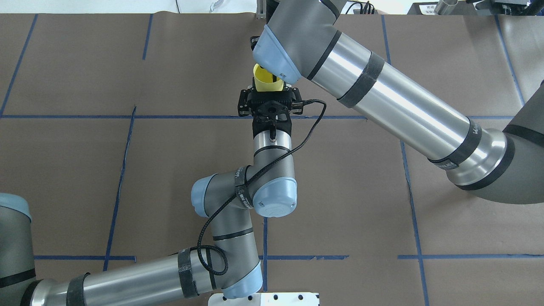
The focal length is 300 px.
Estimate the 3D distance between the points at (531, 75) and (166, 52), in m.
1.18
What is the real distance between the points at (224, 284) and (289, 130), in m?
0.30
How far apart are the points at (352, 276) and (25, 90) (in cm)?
110.8
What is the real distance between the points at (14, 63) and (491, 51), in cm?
155.9
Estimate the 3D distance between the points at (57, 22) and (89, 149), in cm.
51.8
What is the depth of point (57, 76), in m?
0.94
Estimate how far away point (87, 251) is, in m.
0.76
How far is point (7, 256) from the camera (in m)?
0.46
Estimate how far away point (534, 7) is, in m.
1.12
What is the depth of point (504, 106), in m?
0.92
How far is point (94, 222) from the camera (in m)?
0.79
